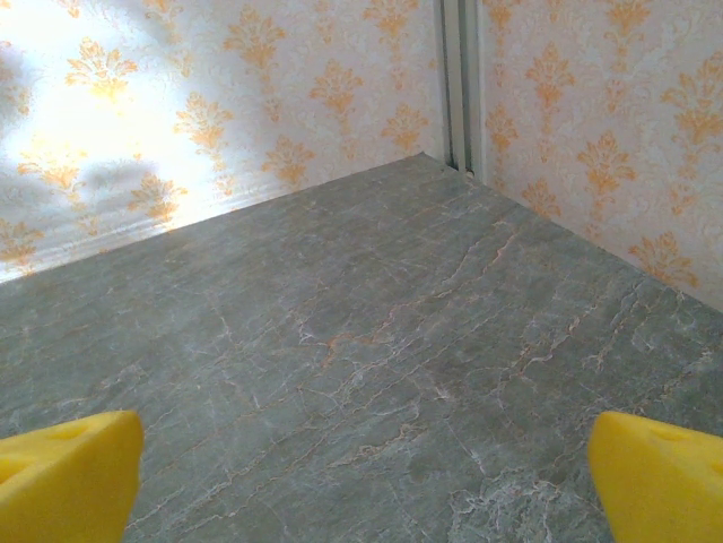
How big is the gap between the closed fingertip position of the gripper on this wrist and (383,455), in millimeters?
134

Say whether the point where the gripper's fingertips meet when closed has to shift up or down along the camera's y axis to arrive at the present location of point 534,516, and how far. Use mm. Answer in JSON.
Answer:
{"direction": "down", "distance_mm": 67}

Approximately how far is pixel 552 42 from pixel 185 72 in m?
0.33

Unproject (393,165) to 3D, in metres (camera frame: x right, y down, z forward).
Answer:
(0.033, -0.121, 0.526)

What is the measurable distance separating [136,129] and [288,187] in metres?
0.16

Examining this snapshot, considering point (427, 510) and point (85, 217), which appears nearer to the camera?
point (427, 510)

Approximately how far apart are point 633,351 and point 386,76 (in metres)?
0.38

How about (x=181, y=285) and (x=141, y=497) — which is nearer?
(x=141, y=497)

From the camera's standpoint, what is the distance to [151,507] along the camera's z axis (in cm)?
21.0

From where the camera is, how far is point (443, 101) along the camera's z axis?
519 mm

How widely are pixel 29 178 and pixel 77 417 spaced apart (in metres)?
0.27

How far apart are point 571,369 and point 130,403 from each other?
0.854ft

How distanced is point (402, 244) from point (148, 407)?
0.22 metres

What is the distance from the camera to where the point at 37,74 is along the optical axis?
37.9 centimetres

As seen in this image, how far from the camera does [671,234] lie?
326 mm

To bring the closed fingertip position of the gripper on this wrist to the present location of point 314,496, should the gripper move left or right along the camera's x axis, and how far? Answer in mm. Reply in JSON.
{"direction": "left", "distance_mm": 24}

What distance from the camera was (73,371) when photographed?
30.4 centimetres

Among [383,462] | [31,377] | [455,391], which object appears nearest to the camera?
[383,462]

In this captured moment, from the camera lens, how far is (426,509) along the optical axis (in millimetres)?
189

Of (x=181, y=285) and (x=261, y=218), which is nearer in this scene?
(x=181, y=285)

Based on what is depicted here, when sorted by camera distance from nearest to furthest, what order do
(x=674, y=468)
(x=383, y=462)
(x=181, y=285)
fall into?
(x=674, y=468)
(x=383, y=462)
(x=181, y=285)

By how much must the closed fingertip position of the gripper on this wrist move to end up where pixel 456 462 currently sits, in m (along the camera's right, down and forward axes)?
(0.042, 0.056, 0.112)

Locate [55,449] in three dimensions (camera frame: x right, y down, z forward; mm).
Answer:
(-51, 30, 72)

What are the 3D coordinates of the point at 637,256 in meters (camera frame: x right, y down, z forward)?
(0.223, -0.010, 0.359)

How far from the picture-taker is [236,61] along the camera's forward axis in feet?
1.41

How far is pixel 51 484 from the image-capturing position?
2.67 inches

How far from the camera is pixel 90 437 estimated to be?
0.254 feet
